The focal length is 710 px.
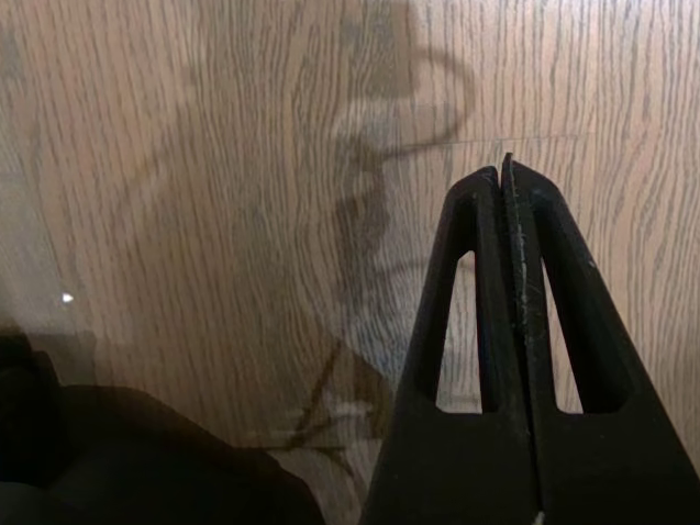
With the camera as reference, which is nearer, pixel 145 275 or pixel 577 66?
pixel 577 66

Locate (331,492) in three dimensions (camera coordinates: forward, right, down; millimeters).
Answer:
(596, -13, 184)

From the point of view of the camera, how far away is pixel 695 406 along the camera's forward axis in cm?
52.1

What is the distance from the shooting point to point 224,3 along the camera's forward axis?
42.9cm

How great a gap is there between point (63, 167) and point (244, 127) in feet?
0.409

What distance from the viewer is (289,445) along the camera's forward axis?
577 mm

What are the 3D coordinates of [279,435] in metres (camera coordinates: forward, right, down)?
(0.573, -0.052, 0.132)

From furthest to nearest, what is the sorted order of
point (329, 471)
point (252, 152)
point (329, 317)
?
point (329, 471) → point (329, 317) → point (252, 152)

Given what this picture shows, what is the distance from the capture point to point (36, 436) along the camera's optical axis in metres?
0.534

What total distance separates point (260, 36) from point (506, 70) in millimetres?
151

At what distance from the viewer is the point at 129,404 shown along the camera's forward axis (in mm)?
575

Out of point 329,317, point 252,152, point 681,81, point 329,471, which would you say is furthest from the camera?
point 329,471

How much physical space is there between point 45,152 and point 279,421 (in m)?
0.254

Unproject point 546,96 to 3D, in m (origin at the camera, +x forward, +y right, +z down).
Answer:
(0.428, 0.123, -0.105)

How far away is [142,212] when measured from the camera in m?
0.498

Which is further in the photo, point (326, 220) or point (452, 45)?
point (326, 220)

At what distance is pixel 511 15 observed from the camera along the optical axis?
40.9 cm

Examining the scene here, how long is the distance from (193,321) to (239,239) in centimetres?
7.5

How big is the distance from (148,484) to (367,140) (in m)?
0.255

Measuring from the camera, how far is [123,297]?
0.530 metres

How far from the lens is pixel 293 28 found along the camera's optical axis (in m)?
0.429

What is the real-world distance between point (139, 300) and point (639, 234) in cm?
35.2

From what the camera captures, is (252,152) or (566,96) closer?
(566,96)
